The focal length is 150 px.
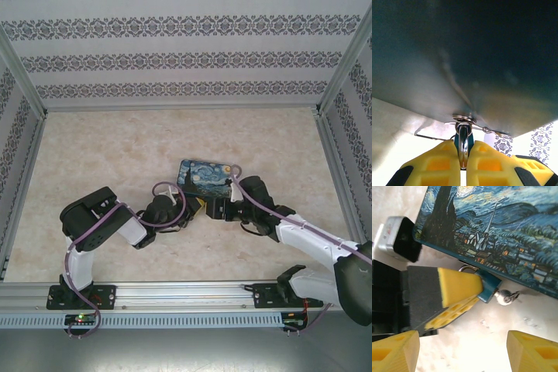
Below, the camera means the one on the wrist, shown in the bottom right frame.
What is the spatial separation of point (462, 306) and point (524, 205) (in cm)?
9.4

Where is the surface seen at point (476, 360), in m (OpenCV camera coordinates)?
(0.014, 0.096, 0.178)

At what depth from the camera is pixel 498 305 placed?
173 millimetres

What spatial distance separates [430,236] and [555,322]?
0.14m

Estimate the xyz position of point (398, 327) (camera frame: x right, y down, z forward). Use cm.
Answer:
(-5.9, 4.3, 13.2)

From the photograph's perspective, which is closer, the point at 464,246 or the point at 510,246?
the point at 510,246

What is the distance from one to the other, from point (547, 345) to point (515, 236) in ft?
0.20

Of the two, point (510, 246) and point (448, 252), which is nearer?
point (510, 246)

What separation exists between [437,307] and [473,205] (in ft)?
0.28

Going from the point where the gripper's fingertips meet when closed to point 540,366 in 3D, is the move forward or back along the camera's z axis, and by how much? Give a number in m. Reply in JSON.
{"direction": "back", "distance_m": 0.036}

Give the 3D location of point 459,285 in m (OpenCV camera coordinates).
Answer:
(-0.005, 0.006, 0.127)

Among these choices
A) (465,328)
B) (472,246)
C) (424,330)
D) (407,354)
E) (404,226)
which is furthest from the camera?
(465,328)

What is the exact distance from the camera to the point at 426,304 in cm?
12.2

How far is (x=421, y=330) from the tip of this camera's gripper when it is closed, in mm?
54

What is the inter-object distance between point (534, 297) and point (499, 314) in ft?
0.14

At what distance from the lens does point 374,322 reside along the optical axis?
0.12m

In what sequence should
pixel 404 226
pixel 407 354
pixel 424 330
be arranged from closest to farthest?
pixel 407 354 < pixel 424 330 < pixel 404 226

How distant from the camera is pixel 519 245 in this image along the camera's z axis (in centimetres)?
9.2

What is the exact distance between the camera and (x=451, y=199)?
13.8 centimetres

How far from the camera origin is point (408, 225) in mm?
164

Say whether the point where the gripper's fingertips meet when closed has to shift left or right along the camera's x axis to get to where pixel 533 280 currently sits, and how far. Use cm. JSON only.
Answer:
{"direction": "right", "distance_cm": 3.8}

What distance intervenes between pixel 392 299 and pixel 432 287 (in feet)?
0.15

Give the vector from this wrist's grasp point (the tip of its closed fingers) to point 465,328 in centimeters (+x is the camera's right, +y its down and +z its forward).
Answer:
(0.2, 2.7, 10.3)

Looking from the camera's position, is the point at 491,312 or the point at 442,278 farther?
the point at 491,312

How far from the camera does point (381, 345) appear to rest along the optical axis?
7.2cm

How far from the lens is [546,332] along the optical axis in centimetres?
13.9

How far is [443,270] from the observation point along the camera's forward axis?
12.6cm
